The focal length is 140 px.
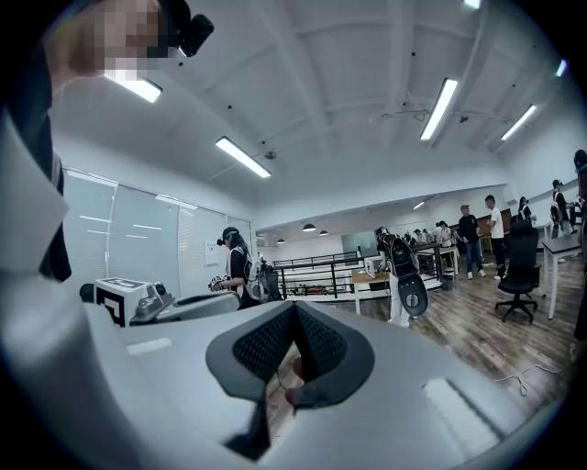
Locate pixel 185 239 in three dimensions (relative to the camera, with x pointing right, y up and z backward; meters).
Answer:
(-1.875, -0.103, -1.980)

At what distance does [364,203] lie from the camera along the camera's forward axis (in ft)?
8.989

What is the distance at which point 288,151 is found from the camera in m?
2.819

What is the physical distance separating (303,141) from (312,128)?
334 mm

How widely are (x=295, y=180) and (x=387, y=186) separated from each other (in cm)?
216.8

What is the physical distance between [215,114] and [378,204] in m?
3.456

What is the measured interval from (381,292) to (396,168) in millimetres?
2762

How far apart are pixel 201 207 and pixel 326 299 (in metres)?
3.259

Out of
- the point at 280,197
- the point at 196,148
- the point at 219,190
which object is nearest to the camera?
the point at 196,148

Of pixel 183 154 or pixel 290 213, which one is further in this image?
pixel 290 213

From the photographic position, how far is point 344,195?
292.6 cm

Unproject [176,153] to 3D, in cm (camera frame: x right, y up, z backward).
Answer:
(-224.4, 148.8, -189.3)

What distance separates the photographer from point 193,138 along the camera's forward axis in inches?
75.48

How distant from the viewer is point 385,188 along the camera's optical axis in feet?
8.501

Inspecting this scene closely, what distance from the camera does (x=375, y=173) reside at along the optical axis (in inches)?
105.91

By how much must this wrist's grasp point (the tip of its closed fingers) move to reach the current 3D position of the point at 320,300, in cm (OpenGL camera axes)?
(55.3, -146.7, -279.6)

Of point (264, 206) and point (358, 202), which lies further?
point (264, 206)

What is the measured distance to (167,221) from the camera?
1.719m

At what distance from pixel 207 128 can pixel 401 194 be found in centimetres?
395.9

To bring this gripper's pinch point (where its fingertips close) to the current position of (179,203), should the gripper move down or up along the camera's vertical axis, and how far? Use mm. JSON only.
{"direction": "up", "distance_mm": 565}

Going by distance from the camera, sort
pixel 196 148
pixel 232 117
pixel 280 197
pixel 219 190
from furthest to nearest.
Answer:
pixel 280 197, pixel 219 190, pixel 196 148, pixel 232 117

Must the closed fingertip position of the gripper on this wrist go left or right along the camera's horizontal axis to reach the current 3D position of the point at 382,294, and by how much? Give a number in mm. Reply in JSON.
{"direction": "right", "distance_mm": 1842}

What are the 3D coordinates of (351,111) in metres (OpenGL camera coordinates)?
(0.965, 2.116, -1.847)

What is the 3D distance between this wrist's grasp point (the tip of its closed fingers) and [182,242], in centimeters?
260.8

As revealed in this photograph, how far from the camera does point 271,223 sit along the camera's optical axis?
3597 millimetres

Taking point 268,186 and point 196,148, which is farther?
point 268,186

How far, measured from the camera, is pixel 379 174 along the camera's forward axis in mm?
2658
